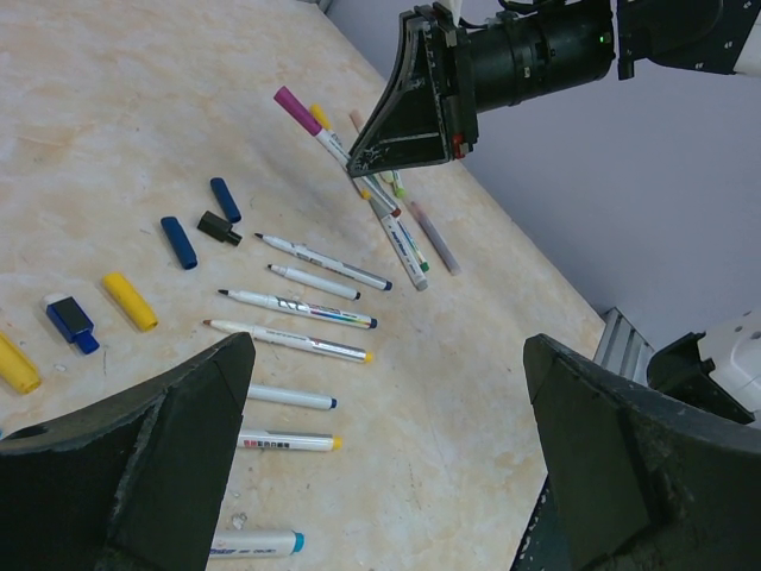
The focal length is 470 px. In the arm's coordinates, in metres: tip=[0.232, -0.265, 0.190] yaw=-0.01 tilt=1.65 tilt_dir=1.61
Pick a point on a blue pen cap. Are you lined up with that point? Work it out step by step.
Blue pen cap: at (178, 238)
Spot straight below the gripper: (223, 515)
Offset right in the picture ~ -0.084 m
Offset up in the picture ~ 0.168 m
Picture right, in the arm's axes = (cos(yaw), sin(yaw)) = (cos(-0.01), sin(-0.01)) = (1.000, -0.010)
Picture up, in the arm's axes = (-sin(yaw), cos(yaw)) = (0.010, 1.000)
Move = offset right * picture right + offset up * picture up = -0.084 * (1.000, -0.010) + 0.168 * (0.010, 1.000) = (-0.082, 0.169) m
Goal = tip + move = (0.232, -0.265) + (-0.082, 0.169) = (0.150, -0.096) m
Length of the move = sqrt((-0.082)**2 + 0.169**2) = 0.188 m
Lined up (within 0.02 m)? 0.188 >= 0.02, so no
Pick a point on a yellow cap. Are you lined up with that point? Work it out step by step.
Yellow cap: at (117, 286)
Spot straight below the gripper: (223, 515)
Offset right in the picture ~ -0.103 m
Offset up in the picture ~ 0.110 m
Picture right, in the arm's axes = (cos(yaw), sin(yaw)) = (cos(-0.01), sin(-0.01)) = (1.000, -0.010)
Picture up, in the arm's axes = (-sin(yaw), cos(yaw)) = (0.010, 1.000)
Move = offset right * picture right + offset up * picture up = -0.103 * (1.000, -0.010) + 0.110 * (0.010, 1.000) = (-0.102, 0.111) m
Goal = tip + move = (0.232, -0.265) + (-0.102, 0.111) = (0.130, -0.154) m
Length of the move = sqrt((-0.102)**2 + 0.111**2) = 0.151 m
Lined up (within 0.02 m)? 0.151 >= 0.02, so no
